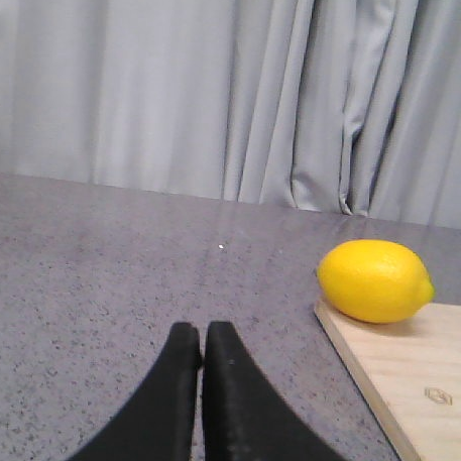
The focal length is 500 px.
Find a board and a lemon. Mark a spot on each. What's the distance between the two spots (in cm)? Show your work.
Board: at (439, 374), depth ≈ 35.2 cm
Lemon: at (374, 280), depth ≈ 37.9 cm
Difference across the image ≈ 7.1 cm
Depth difference = 37.9 - 35.2 = 2.7 cm
Total distance = sqrt(difference across the image^2 + depth difference^2) = sqrt(7.1^2 + 2.7^2) = 7.6 cm
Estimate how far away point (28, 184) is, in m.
0.706
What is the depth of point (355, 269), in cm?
39.0
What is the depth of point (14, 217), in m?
0.578
